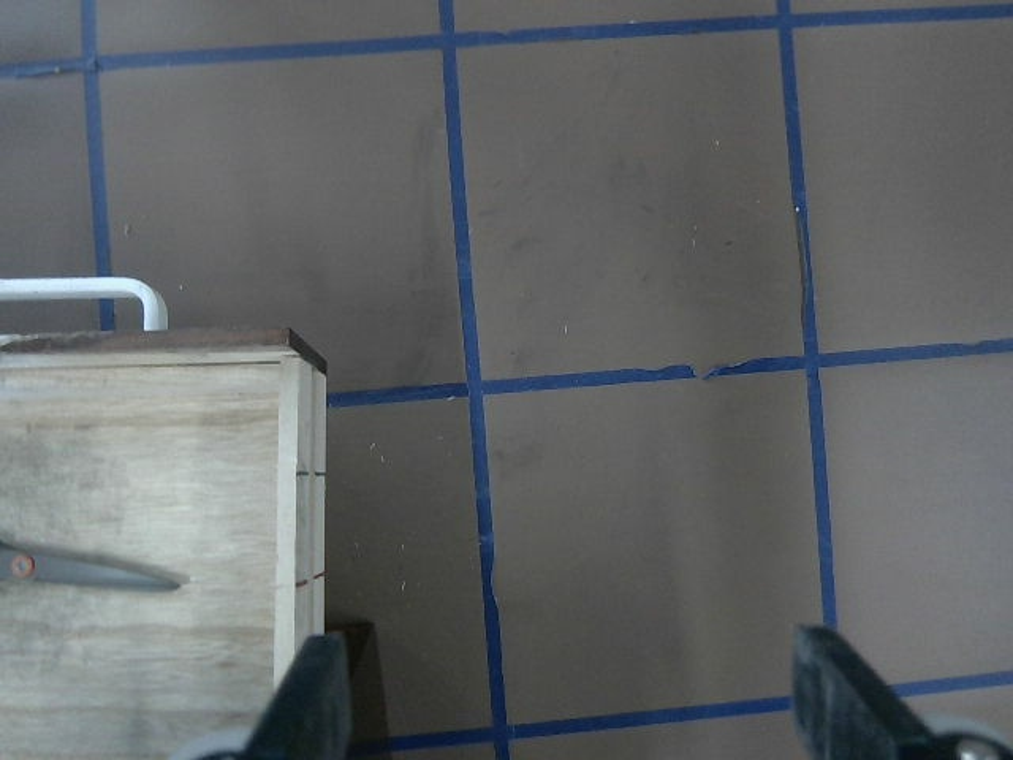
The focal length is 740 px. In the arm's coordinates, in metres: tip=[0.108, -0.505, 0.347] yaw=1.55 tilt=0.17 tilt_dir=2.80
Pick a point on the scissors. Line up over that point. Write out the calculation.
Scissors: pixel (19, 562)
Going straight down, the gripper lands at: (507, 494)
Offset right in the picture ≈ -0.257 m
Offset up in the picture ≈ -0.018 m
Picture right, in the arm's axes = (cos(yaw), sin(yaw)) = (cos(1.55), sin(1.55)) = (0.021, 1.000)
Picture up, in the arm's axes = (-sin(yaw), cos(yaw)) = (-1.000, 0.021)
Move = offset right × picture right + offset up × picture up = -0.257 × (0.021, 1.000) + (-0.018) × (-1.000, 0.021) = (0.013, -0.257) m
Goal = tip + move = (0.108, -0.505) + (0.013, -0.257) = (0.121, -0.762) m
Distance to move = √(0.013² + (-0.257)²) = 0.257 m
Lined up before the move (within 0.02 m)? 0.257 ≥ 0.02, so no
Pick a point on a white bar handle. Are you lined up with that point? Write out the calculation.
White bar handle: pixel (48, 288)
Going straight down, the gripper lands at: (507, 494)
Offset right in the picture ≈ -0.237 m
Offset up in the picture ≈ 0.122 m
Picture right, in the arm's axes = (cos(yaw), sin(yaw)) = (cos(1.55), sin(1.55)) = (0.021, 1.000)
Picture up, in the arm's axes = (-sin(yaw), cos(yaw)) = (-1.000, 0.021)
Move = offset right × picture right + offset up × picture up = -0.237 × (0.021, 1.000) + 0.122 × (-1.000, 0.021) = (-0.127, -0.234) m
Goal = tip + move = (0.108, -0.505) + (-0.127, -0.234) = (-0.019, -0.739) m
Distance to move = √((-0.127)² + (-0.234)²) = 0.266 m
Lined up (within 0.02 m)? 0.266 ≥ 0.02, so no
